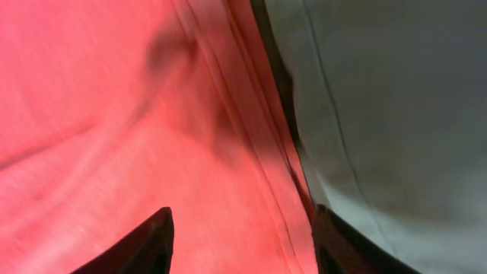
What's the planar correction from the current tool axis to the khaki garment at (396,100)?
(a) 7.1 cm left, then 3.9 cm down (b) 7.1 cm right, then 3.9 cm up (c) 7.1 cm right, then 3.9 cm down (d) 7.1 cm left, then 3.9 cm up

b

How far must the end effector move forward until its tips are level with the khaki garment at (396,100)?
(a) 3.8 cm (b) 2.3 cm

a

